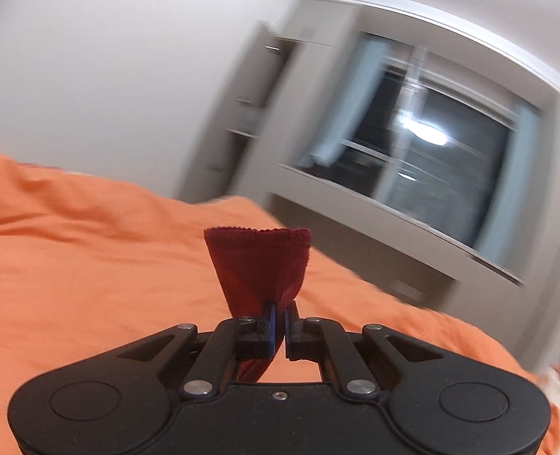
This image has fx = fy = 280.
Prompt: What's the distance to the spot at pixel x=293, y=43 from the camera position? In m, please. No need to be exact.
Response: 1.9 m.

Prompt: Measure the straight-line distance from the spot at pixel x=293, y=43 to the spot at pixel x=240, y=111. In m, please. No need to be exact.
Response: 0.7 m.

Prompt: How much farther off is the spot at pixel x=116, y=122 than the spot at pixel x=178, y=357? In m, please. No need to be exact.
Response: 1.2 m.

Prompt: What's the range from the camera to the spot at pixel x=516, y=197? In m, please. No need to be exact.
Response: 1.6 m.

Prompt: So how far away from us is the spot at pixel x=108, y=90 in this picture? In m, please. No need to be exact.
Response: 1.1 m.

